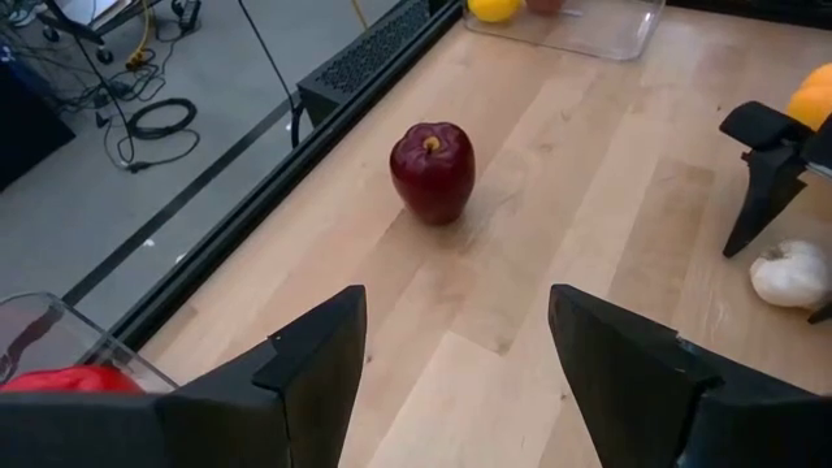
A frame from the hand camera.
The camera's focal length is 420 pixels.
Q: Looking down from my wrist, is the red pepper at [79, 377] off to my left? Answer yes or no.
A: yes
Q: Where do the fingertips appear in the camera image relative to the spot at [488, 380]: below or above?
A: The fingertips appear above the spot at [488, 380] in the camera image.
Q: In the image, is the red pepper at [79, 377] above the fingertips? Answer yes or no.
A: No.
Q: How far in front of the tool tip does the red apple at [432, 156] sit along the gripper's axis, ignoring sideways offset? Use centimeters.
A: It's 22.6 cm.
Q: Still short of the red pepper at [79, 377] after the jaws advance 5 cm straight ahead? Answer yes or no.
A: yes
